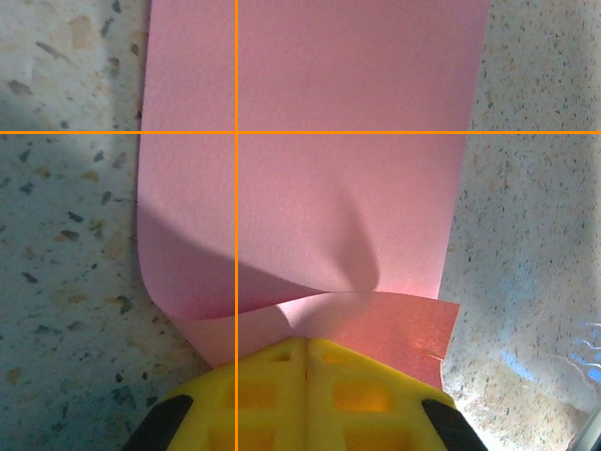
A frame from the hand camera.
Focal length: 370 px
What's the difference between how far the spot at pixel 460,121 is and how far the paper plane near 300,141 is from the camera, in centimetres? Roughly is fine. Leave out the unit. 4
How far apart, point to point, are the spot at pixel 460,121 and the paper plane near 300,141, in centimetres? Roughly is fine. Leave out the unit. 7
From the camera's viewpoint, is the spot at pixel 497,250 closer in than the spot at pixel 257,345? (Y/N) N
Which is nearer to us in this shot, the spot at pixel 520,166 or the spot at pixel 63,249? spot at pixel 63,249
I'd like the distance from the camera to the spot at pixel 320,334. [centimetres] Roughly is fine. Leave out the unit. 10
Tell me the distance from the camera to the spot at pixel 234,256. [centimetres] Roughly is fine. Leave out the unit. 8
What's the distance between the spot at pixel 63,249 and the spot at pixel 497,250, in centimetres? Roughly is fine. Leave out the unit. 15
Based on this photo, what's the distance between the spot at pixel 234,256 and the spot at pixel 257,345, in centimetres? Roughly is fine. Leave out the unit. 2
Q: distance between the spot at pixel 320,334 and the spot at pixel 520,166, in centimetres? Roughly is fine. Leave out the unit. 12
